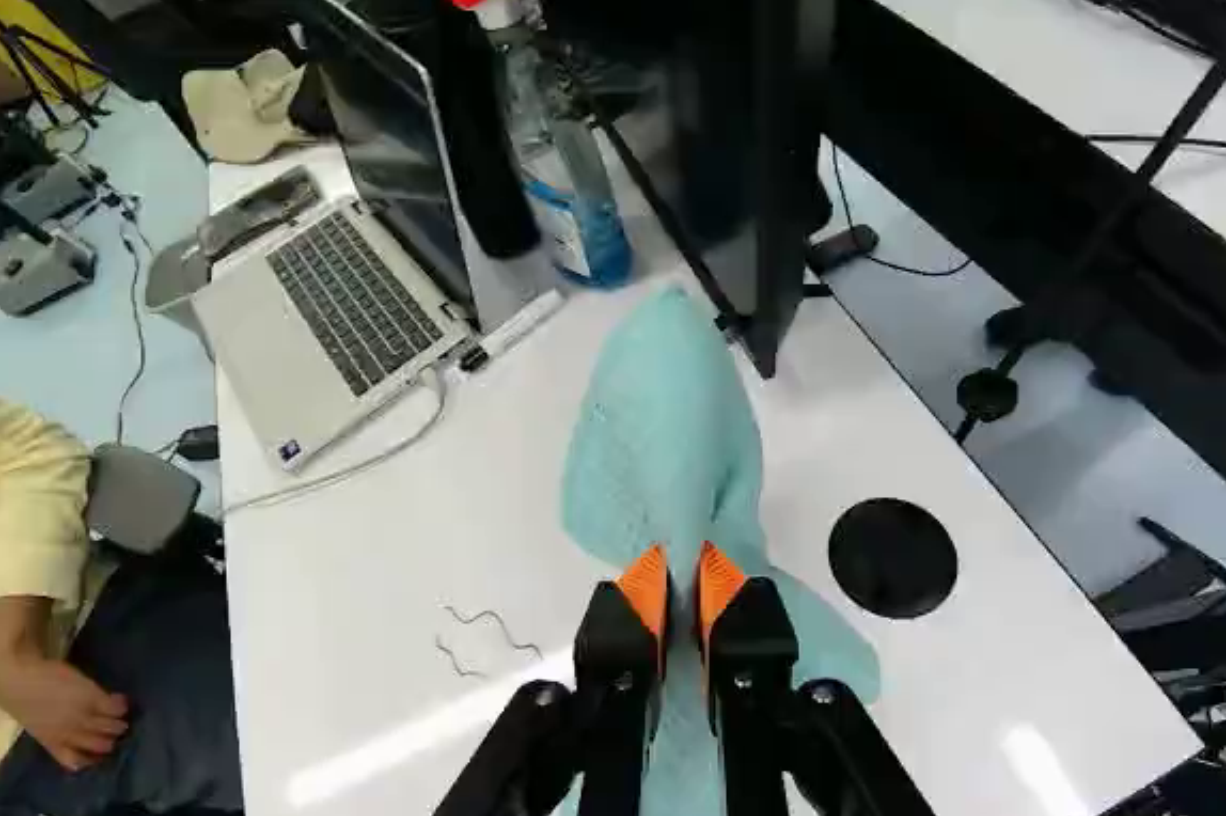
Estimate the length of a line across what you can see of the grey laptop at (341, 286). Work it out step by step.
True size ≈ 34.4 cm
Edges: (287, 466), (411, 61)
Size in pixels = sqrt((411 - 287)^2 + (466 - 61)^2) = 424 px
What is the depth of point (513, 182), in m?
0.488
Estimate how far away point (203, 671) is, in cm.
56.7
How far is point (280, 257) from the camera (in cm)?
57.7
